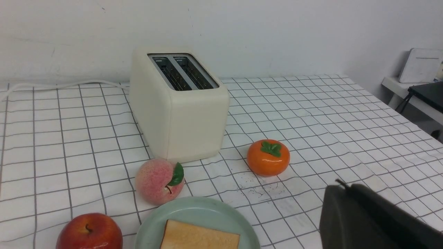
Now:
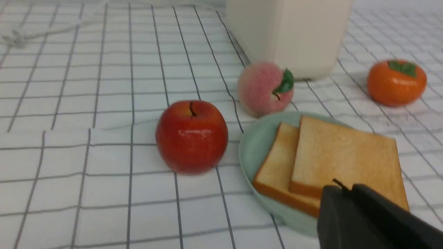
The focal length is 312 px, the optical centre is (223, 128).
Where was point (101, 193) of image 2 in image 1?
out of view
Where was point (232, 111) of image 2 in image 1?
[131, 201]
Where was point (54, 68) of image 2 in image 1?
out of view
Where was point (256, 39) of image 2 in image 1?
[151, 132]
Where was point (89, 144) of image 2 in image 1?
out of view
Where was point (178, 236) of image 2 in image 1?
out of view
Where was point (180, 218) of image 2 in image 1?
out of view
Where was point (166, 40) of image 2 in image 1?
[70, 126]
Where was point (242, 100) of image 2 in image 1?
[139, 195]
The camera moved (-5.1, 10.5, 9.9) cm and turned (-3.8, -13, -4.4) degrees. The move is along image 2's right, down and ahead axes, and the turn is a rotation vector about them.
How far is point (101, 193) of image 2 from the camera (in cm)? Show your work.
In image 1: out of view, so can't triangulate
Depth by eye ≈ 32.1 cm
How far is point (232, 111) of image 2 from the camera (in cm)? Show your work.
In image 1: (131, 201)
Lens distortion: small
Corrected for the turn = (131, 201) rotated by (3.8, 13, 4.4) degrees = (201, 173)
Shift in y = 173 − 111 = 62 px
Pixels from centre = 173 − 128 = 45 px
Depth = (focal length × move down − pixels from centre × move ahead) ÷ shift = (312 × 10.5 − 45 × 9.9) ÷ 62 = (3276 − 445.5) ÷ 62 = 2830.5 ÷ 62 = 45.7 cm
